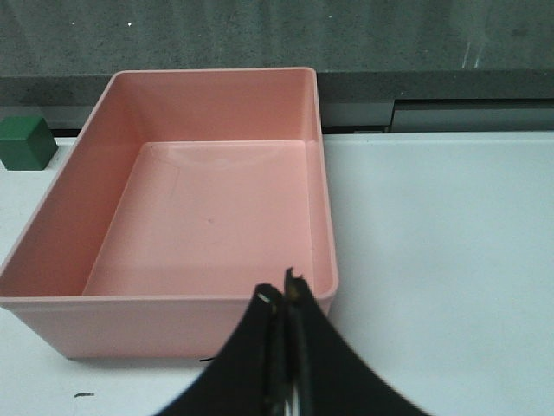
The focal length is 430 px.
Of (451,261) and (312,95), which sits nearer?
(451,261)

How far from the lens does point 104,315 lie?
30.4cm

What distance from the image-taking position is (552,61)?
52.5 centimetres

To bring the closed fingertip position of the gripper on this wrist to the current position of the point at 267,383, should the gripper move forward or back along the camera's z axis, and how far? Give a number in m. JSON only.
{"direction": "back", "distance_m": 0.046}

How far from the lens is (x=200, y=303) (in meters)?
0.290

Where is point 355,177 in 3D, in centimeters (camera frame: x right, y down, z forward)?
(9.9, -2.5, 52.0)

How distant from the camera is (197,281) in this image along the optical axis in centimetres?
41.5

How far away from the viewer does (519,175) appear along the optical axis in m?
0.515

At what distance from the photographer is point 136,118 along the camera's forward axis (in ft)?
1.800

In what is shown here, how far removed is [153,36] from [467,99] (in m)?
0.437

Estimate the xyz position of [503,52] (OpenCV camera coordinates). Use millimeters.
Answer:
(290, -184, 544)

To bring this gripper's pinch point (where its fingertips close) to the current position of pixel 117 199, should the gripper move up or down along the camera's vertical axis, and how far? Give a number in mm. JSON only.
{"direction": "up", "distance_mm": 30}

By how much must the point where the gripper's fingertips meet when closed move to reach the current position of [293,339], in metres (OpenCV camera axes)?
(0.001, -0.003, -0.030)

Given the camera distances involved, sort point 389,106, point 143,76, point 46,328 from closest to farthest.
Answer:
point 46,328 → point 143,76 → point 389,106

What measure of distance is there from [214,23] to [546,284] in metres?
0.536

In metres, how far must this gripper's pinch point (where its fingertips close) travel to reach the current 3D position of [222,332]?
0.223

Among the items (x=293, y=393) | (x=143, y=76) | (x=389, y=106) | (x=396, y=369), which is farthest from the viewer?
(x=389, y=106)

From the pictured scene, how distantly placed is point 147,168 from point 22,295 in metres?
0.245

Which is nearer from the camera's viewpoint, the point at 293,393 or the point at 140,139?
the point at 293,393

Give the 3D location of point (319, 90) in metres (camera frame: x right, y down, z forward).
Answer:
(0.058, -0.136, 0.540)

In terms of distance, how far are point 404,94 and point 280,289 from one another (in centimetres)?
30.4

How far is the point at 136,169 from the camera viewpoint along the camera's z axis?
1.765 ft

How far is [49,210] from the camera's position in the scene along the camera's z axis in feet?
1.184

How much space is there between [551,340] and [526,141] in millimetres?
292

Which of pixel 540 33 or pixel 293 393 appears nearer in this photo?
pixel 293 393

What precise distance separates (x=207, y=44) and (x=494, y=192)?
0.412 meters

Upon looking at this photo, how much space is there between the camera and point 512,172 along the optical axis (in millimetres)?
519
